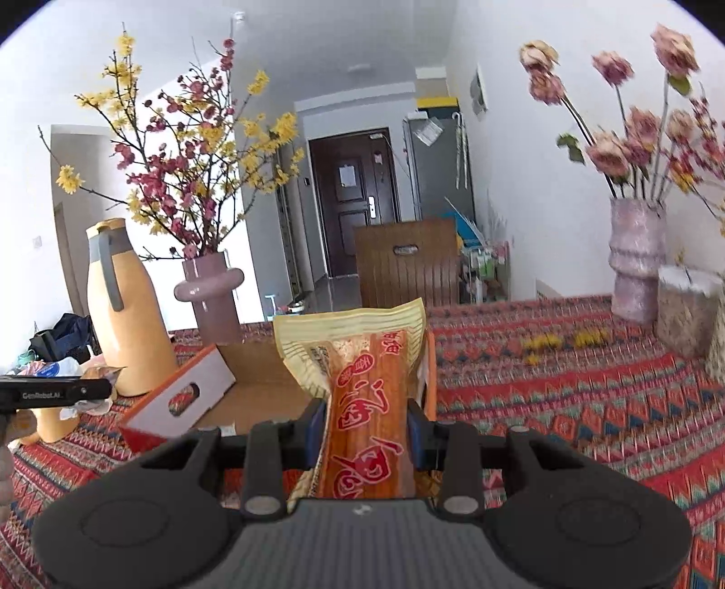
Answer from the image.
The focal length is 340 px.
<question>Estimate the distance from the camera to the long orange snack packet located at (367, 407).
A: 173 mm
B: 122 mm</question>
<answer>B</answer>
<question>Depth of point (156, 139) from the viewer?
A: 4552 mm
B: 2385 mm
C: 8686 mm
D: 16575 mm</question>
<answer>B</answer>
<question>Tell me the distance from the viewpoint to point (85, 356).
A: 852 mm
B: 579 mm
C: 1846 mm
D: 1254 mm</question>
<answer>C</answer>
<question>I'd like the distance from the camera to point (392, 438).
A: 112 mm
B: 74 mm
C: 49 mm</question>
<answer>A</answer>
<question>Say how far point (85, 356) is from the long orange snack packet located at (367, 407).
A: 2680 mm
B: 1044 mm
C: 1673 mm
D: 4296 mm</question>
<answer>A</answer>
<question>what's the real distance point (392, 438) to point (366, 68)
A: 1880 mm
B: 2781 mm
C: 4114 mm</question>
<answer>C</answer>
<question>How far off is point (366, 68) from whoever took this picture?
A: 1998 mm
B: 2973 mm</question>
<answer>B</answer>
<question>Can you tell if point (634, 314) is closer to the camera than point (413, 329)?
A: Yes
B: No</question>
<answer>B</answer>
